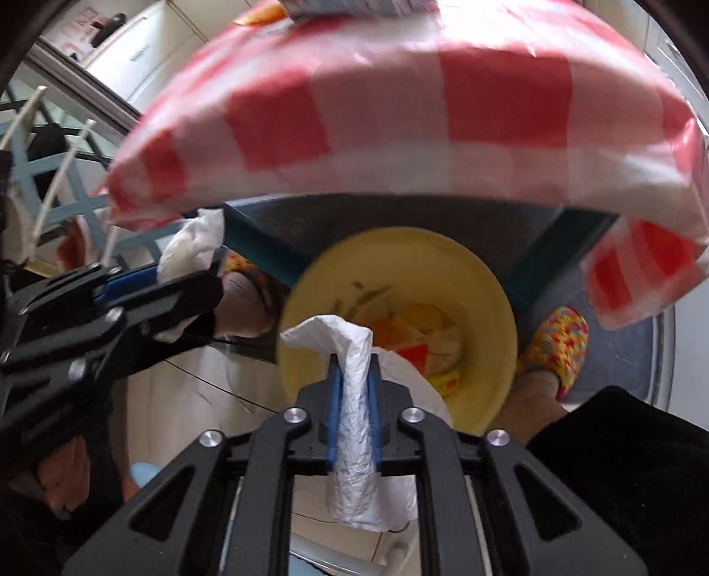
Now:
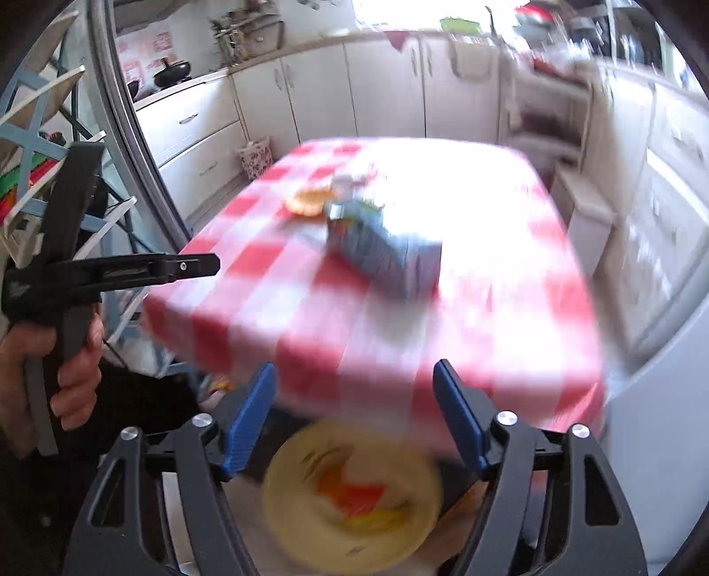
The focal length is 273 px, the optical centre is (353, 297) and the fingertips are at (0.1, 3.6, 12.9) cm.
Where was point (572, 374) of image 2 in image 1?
[657, 80]
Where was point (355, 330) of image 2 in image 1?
[332, 46]
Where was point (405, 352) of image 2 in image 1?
[406, 42]
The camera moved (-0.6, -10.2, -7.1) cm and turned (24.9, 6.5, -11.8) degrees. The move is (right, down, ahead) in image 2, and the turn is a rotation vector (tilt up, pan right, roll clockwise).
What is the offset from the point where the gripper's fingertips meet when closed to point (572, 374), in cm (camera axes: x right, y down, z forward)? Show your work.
Same point in image 1: (657, 80)
Lens distortion: too large to triangulate
Depth by eye ≈ 14.6 cm
Right of the camera ≈ 16.1 cm
Down from the camera ≈ 5.6 cm
Offset = (right, down, depth) - fingertips = (16.1, 5.6, 14.6) - (0.1, 3.6, 12.9) = (16.0, 2.0, 1.7) cm
Is that point where the fingertips would close? no
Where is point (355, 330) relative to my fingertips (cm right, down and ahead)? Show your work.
Same point in image 1: (332, 46)
Lens distortion: too large to triangulate
Depth by eye ≈ 21.0 cm
Right of the camera = (x - centre x) × depth / focal length = (355 - 353) × 21.0 / 273 = 0.2 cm
Down from the camera = (y - centre y) × depth / focal length = (330 - 297) × 21.0 / 273 = 2.5 cm
Offset = (right, down, depth) - fingertips = (0.2, 2.5, 21.0) - (0.1, 3.6, 12.9) = (0.1, -1.1, 8.1) cm
Is that point where the fingertips would close? no
